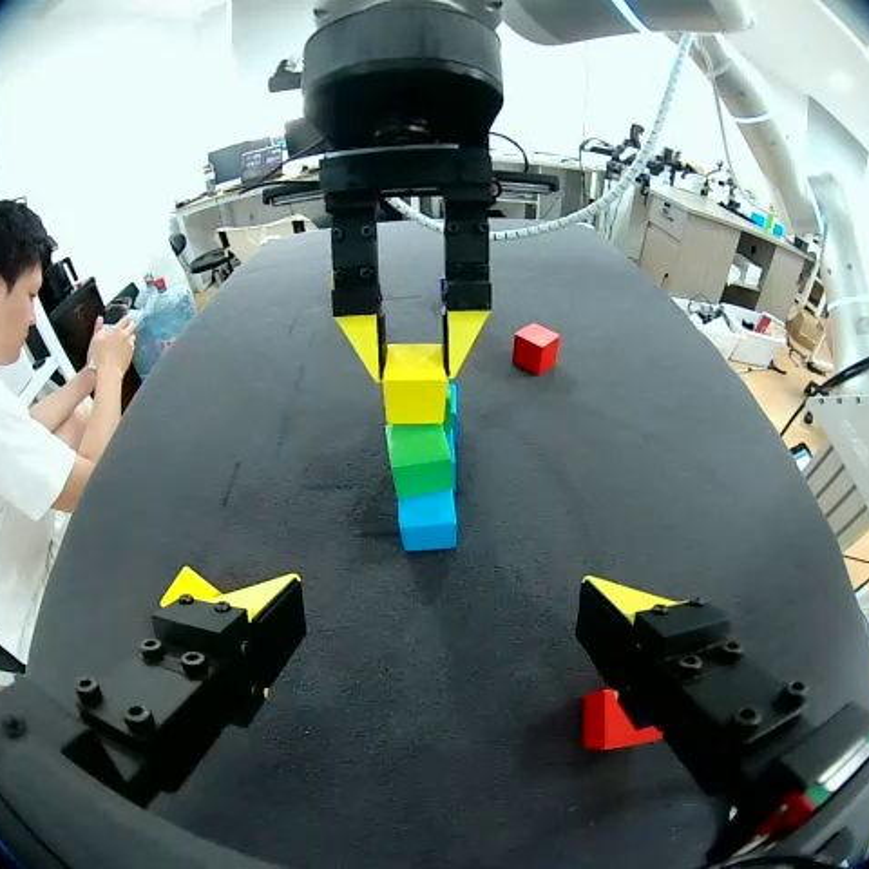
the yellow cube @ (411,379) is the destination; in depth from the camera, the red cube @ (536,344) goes closer
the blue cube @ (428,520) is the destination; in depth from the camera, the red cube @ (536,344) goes closer
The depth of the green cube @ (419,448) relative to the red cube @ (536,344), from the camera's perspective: closer.
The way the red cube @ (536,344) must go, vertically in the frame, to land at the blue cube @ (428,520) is down.
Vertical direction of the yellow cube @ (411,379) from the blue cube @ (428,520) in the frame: up
